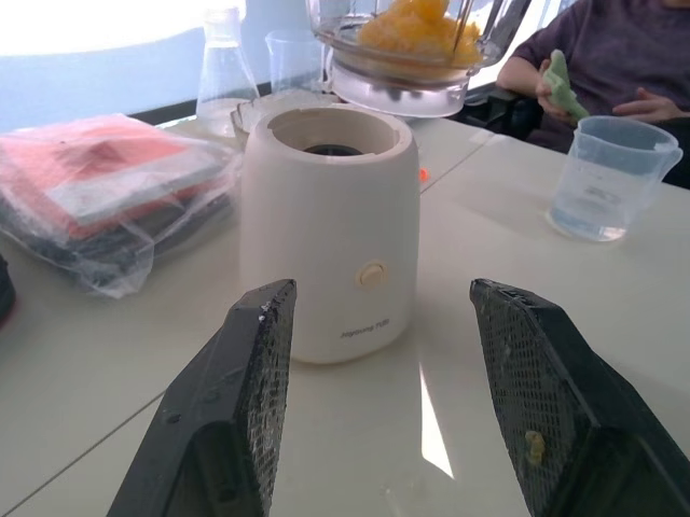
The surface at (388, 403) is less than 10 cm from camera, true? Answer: no
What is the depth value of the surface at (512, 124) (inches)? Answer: approximately 40.2 in
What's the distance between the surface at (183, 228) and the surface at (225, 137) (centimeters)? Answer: approximately 24.8 cm
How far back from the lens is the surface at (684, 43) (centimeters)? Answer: approximately 86.0 cm
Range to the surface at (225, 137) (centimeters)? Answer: approximately 58.3 cm
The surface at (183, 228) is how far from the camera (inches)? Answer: approximately 14.9 in
